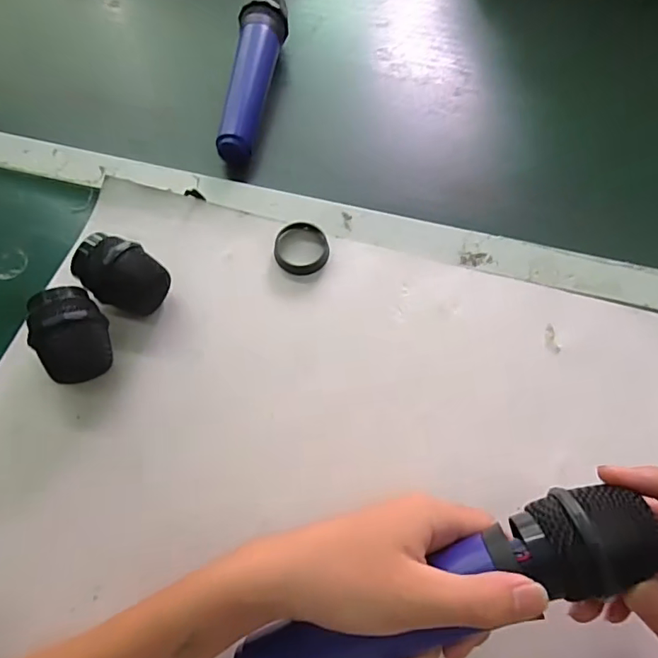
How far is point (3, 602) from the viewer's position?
0.892ft

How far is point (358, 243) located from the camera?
1.251ft

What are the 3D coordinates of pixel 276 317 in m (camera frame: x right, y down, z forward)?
(-0.039, -0.009, 0.350)

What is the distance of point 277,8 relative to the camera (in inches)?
18.69

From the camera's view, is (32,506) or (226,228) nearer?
(32,506)

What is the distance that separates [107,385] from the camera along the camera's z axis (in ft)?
1.094

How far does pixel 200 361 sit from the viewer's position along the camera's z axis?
33.7cm

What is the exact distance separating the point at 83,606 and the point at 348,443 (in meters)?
0.183

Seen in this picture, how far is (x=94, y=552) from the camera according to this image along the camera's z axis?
0.941ft

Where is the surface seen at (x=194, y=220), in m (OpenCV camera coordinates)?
(-0.111, -0.090, 0.392)

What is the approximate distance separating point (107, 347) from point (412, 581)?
24.3 centimetres

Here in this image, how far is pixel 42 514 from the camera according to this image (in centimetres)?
29.5

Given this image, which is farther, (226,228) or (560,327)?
(226,228)

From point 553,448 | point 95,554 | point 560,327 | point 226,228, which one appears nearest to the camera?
point 95,554

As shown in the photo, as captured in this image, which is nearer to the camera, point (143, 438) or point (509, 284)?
point (143, 438)

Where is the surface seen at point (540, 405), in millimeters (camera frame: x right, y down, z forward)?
(146, 53, 327)

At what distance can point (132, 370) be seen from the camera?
0.339 meters

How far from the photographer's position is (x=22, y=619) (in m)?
0.269

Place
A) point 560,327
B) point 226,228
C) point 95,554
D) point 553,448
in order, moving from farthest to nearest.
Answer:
point 226,228 > point 560,327 > point 553,448 > point 95,554

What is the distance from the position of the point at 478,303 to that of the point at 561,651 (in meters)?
0.223

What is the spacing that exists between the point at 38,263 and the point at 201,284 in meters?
0.140

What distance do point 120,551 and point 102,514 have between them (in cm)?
2.6

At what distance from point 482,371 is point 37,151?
43.1 centimetres
